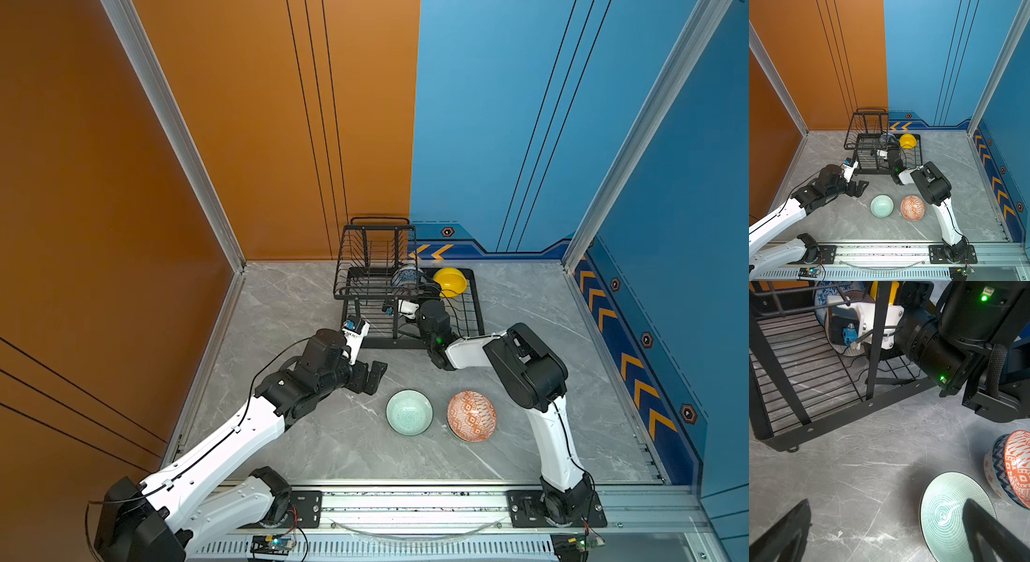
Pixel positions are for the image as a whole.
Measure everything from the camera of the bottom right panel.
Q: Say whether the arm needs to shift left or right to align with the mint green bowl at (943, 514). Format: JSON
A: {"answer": "right"}
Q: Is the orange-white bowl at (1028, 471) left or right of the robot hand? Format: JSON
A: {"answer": "right"}
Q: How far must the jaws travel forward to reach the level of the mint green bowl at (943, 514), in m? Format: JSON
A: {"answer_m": 0.099}
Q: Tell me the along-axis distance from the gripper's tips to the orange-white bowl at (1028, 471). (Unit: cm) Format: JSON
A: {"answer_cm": 15.5}
